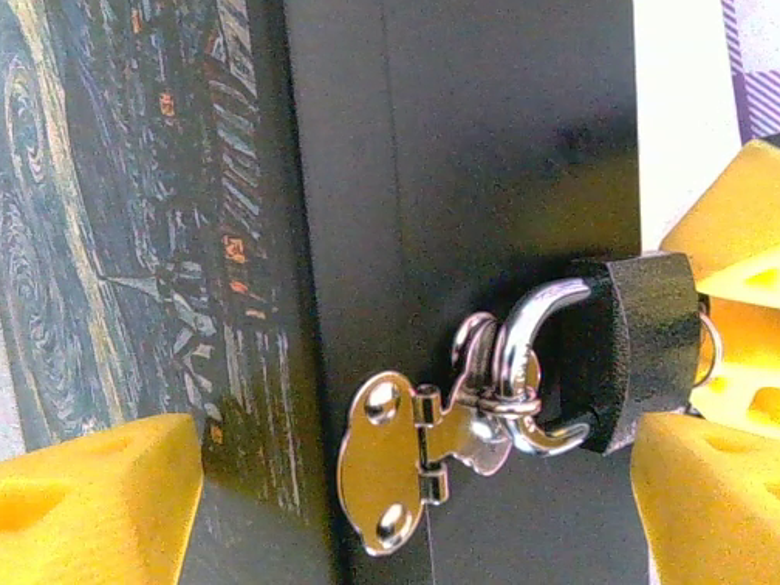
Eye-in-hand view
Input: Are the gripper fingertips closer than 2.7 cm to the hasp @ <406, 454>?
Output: yes
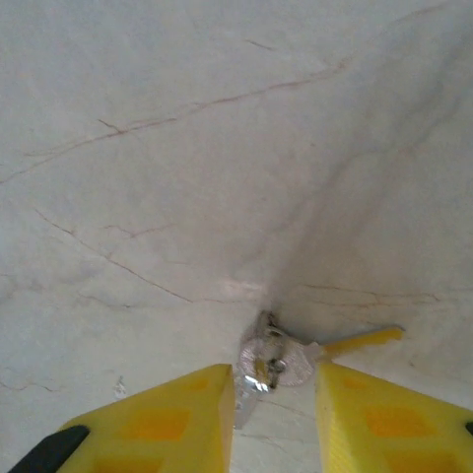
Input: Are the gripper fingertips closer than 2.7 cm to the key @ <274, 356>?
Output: yes
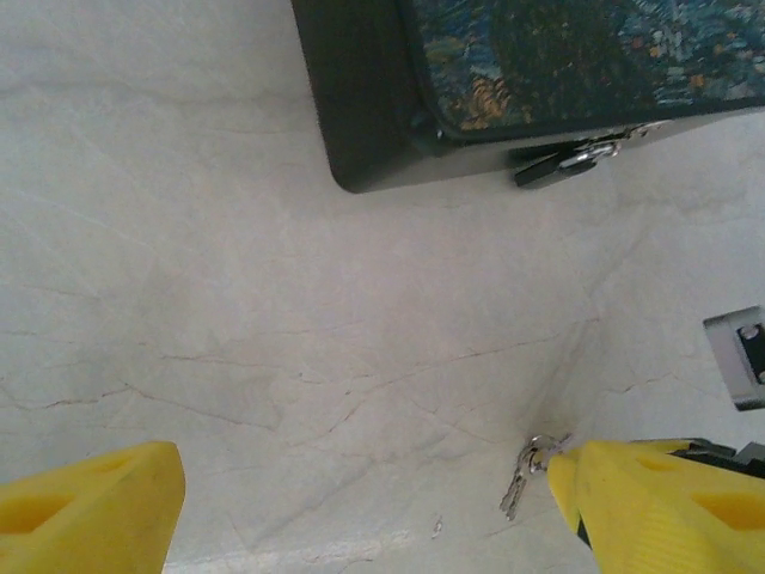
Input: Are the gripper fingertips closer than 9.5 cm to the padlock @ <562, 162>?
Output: no
